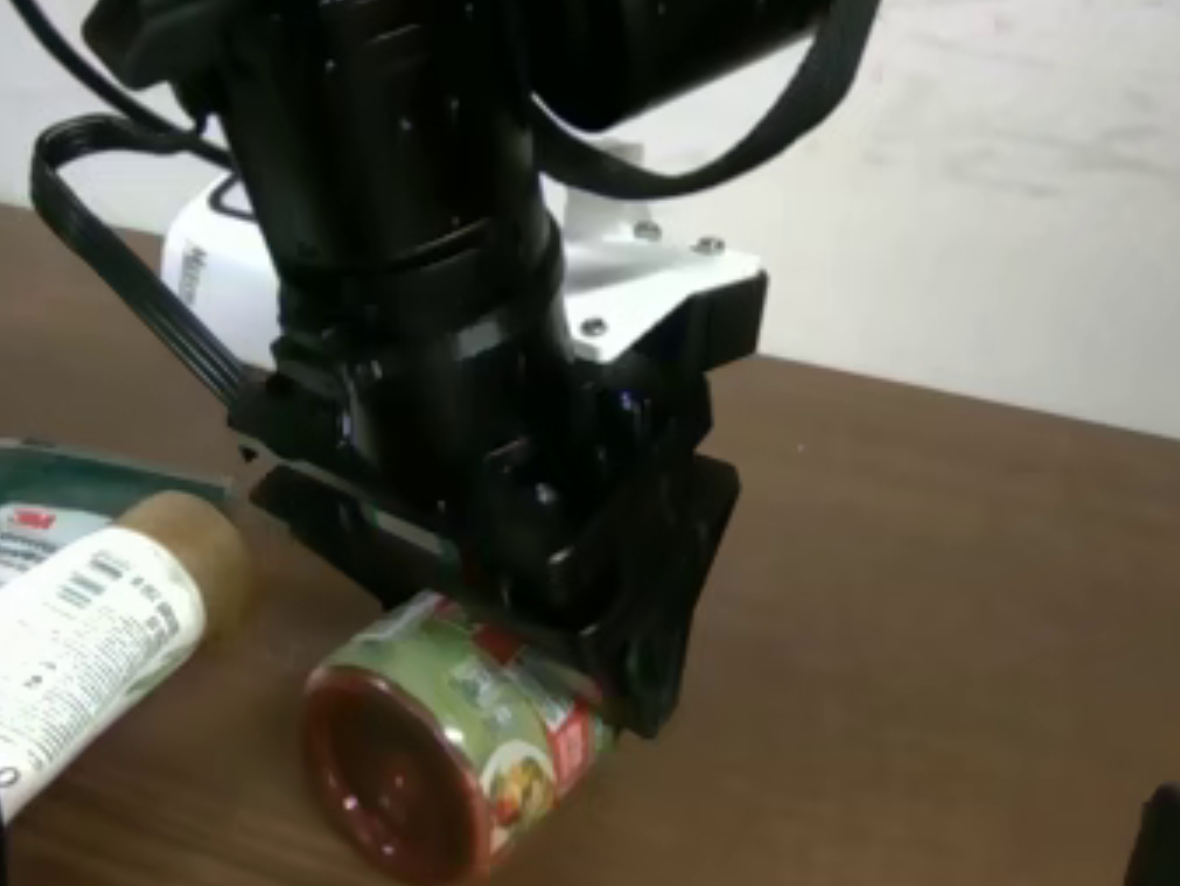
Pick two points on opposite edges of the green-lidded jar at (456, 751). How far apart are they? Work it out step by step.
Actual span ~ 6.3 cm
Opposite edges: (351, 645), (534, 829)
Span in the image = sqrt((534 - 351)**2 + (829 - 645)**2) = 260 px
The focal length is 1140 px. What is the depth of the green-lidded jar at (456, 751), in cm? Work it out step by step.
Depth = focal length * actual span / span in the image = 1140 * 6.3 / 260 = 27.6 cm
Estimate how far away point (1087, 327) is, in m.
0.578
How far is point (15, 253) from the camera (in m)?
0.644
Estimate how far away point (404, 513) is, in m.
0.246
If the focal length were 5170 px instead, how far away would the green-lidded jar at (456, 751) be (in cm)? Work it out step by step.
Depth = focal length * actual span / span in the image = 5170 * 6.3 / 260 = 125.3 cm
